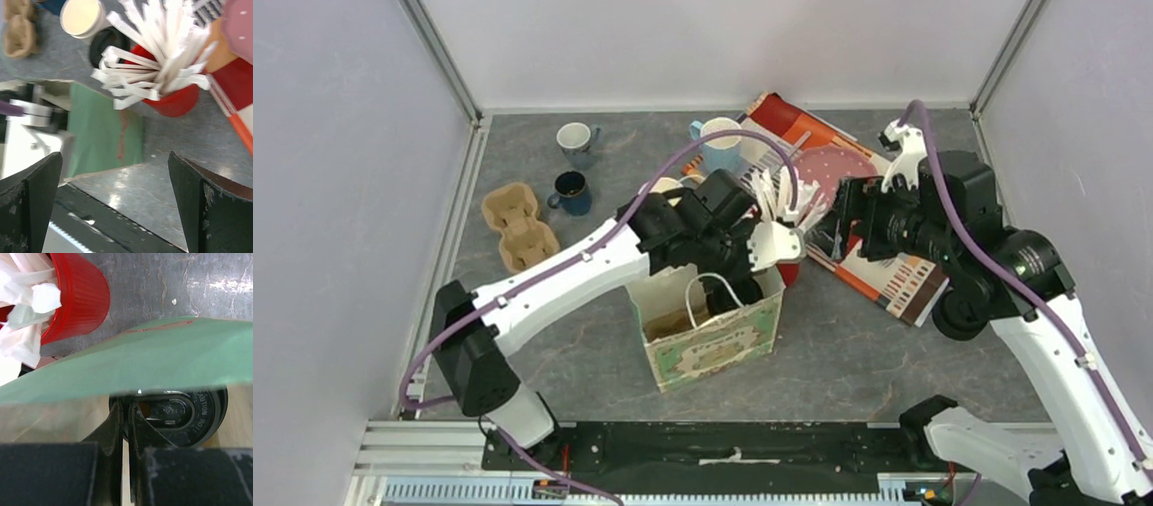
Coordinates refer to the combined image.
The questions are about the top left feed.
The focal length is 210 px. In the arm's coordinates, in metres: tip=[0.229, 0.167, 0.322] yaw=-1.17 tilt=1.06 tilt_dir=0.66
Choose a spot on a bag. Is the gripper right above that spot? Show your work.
Bag: at (102, 132)
Going straight down, the gripper lands at: (177, 155)
Offset right in the image ≈ -0.071 m
Offset up in the image ≈ 0.031 m
Image right, in the arm's axes = (cos(yaw), sin(yaw)) = (cos(-1.17), sin(-1.17)) = (0.390, -0.921)
Image up, in the arm's axes = (-sin(yaw), cos(yaw)) = (0.921, 0.390)
Move = offset right × image right + offset up × image up = -0.071 × (0.390, -0.921) + 0.031 × (0.921, 0.390) = (0.001, 0.077) m
Target = tip + move = (0.229, 0.167) + (0.001, 0.077) = (0.230, 0.244) m
Length of the move = √(0.001² + 0.077²) = 0.077 m
Lined up (within 0.02 m)? 0.077 ≥ 0.02, so no
